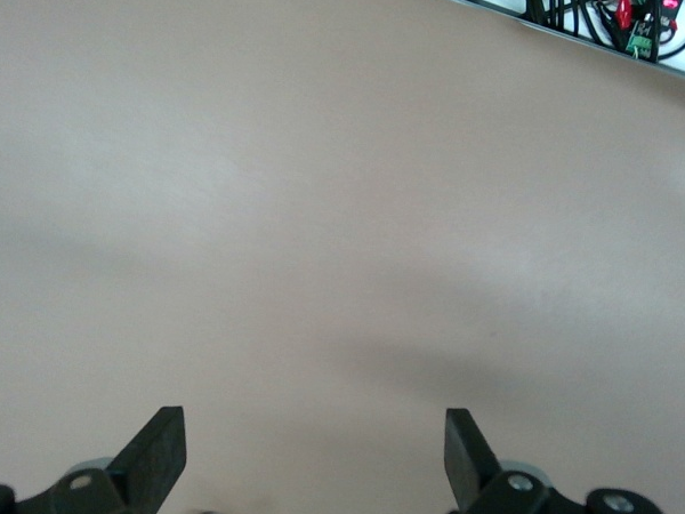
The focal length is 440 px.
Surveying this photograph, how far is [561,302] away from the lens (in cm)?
46.4

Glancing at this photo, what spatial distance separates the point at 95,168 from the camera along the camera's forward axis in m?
0.434

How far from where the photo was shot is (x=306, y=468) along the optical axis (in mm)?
464

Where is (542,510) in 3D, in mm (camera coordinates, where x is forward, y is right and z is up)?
(95, 44, -56)

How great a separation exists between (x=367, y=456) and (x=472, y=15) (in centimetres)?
46.4

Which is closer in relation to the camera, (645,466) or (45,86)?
(45,86)

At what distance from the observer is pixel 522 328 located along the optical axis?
46.4 centimetres

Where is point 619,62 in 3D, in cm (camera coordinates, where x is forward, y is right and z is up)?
(45.0, 28.2, 19.8)

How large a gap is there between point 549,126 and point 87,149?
1.518 ft

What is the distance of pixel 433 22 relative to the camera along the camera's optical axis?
439mm

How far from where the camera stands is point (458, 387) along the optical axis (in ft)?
1.526

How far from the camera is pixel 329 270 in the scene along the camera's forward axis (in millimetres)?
451

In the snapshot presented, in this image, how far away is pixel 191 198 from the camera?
44.0 centimetres

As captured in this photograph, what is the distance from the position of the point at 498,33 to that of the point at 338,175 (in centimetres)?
21.3

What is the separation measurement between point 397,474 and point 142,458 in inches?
16.10

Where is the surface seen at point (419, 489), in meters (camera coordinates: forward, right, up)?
(0.471, 0.083, -0.251)

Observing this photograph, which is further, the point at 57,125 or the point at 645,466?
the point at 645,466

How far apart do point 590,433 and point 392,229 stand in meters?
0.313

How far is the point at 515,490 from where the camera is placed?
0.329 ft

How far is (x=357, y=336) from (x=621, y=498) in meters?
0.366

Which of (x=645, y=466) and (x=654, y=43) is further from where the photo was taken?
(x=645, y=466)
